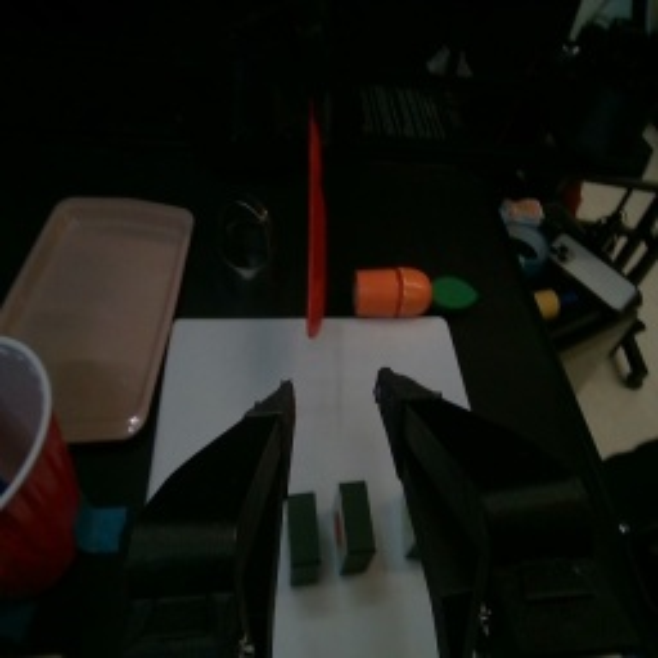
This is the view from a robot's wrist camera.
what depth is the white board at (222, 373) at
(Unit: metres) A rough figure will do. It's 0.34 m away.
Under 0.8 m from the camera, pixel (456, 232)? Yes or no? yes
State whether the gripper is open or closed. The gripper is open, with a clear gap between its fingers.
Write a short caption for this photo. Gripper over a dim, cluttered table
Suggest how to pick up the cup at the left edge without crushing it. Grip it gently by the sides
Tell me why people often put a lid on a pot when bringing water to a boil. A lid traps heat and steam, so the water boils sooner.
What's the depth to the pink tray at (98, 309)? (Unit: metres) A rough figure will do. It's about 0.36 m away.
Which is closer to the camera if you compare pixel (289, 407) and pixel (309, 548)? Closer: pixel (289, 407)
